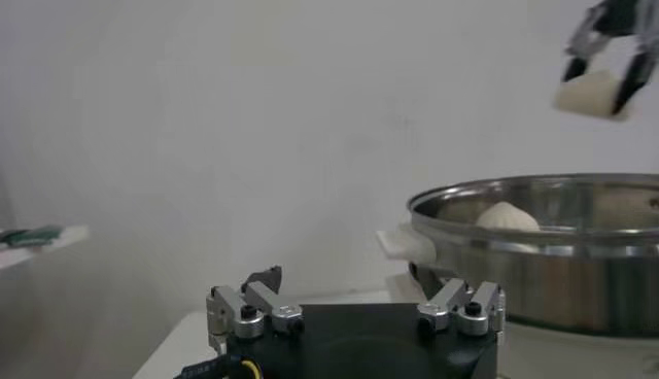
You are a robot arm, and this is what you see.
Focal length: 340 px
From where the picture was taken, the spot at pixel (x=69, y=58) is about 614 millimeters away.
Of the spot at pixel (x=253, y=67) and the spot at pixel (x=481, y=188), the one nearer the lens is the spot at pixel (x=481, y=188).
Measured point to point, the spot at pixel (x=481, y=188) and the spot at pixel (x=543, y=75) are 323 millimeters apart.
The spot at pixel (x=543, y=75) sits 624 millimeters from the camera.
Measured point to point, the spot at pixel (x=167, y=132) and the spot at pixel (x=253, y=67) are 203 millimeters apart.
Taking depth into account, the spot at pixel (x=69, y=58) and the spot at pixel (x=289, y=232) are 514 millimeters apart.
